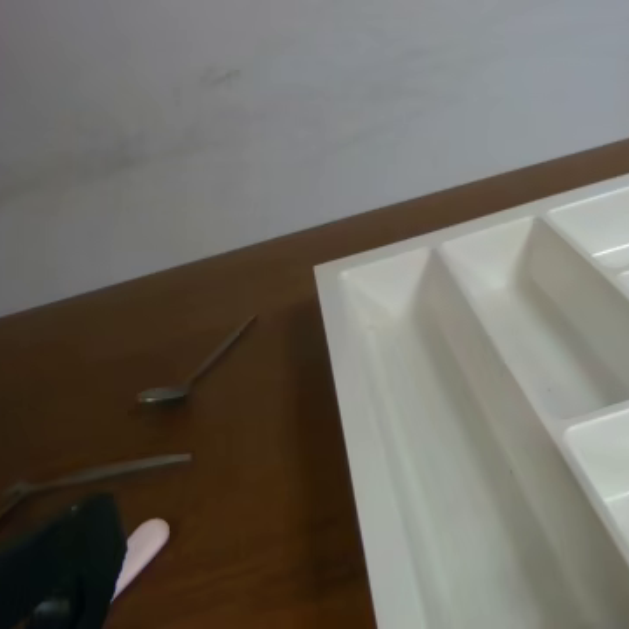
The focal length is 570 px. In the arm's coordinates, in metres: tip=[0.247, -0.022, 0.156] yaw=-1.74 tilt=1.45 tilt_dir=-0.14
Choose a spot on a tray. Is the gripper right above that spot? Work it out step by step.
Tray: at (535, 407)
Where the gripper would land: below the image
Error right in the image ≈ 0.042 m
Error up in the image ≈ 0.136 m
Image right, in the arm's axes = (cos(yaw), sin(yaw)) = (cos(-1.74), sin(-1.74)) = (-0.168, -0.986)
Image up, in the arm's axes = (-sin(yaw), cos(yaw)) = (0.986, -0.168)
Move = error right × image right + error up × image up = 0.042 × (-0.168, -0.986) + 0.136 × (0.986, -0.168) = (0.127, -0.064) m
Target = tip + move = (0.247, -0.022) + (0.127, -0.064) = (0.374, -0.086) m
Length of the move = √(0.127² + (-0.064)²) = 0.142 m
Lined up (within 0.02 m)? 0.142 ≥ 0.02, so no
